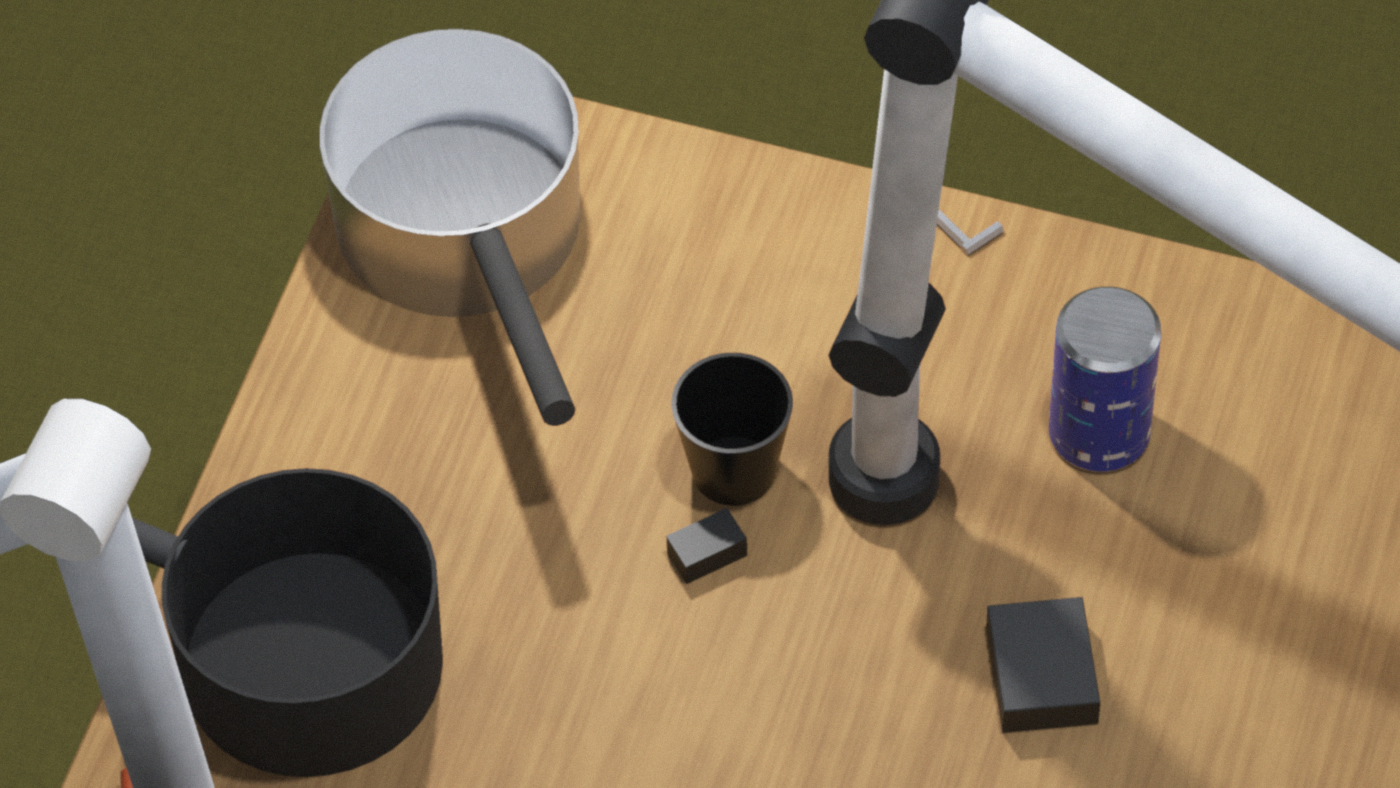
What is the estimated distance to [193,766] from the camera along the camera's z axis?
103.21 inches

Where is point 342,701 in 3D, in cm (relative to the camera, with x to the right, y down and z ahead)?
(-21.7, 18.7, 287.5)

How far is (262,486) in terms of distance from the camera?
2.964m

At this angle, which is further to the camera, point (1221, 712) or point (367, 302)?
point (367, 302)

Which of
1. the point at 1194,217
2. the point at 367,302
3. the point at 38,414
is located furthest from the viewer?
the point at 38,414

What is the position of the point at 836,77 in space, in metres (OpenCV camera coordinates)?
(0.116, -0.270, 4.045)

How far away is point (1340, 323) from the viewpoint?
312.4 centimetres

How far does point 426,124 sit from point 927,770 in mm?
603

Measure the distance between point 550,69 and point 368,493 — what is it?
0.345 m

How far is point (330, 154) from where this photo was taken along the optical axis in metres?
3.139

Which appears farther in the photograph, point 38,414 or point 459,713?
point 38,414

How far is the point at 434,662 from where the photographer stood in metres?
2.947

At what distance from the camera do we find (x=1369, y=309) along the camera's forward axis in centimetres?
263.4

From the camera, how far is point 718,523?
9.908 ft

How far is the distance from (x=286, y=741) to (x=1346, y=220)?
135.7 centimetres

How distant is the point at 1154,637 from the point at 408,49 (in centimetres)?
63.8

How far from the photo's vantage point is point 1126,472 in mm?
3061

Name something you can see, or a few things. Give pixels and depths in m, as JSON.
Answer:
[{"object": "block", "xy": [706, 545], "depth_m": 3.011}, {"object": "pot", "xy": [302, 620], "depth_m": 3.005}]
